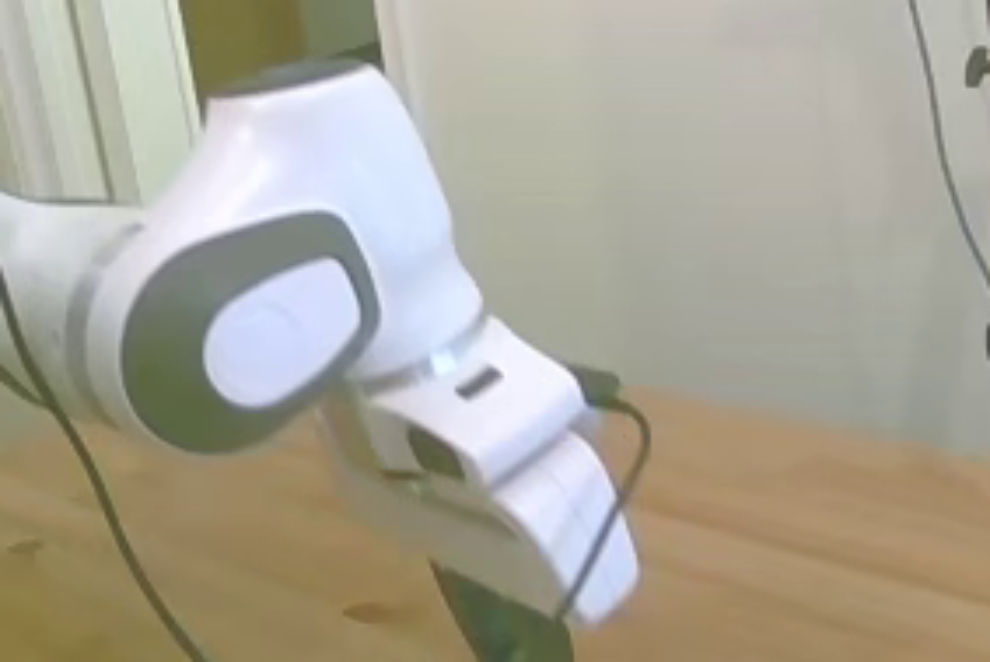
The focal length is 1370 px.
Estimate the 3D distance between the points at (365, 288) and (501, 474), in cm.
9.5
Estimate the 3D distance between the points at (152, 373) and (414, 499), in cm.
19.5
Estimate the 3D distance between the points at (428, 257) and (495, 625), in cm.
21.6
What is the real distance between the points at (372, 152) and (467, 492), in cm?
16.2
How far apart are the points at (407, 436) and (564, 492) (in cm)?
7.0
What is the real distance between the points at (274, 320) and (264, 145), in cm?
7.1
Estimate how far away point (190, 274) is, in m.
0.509
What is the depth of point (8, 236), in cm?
58.8
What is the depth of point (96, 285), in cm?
52.3
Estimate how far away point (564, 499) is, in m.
0.569
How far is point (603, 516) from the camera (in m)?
0.579
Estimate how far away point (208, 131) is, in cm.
55.4
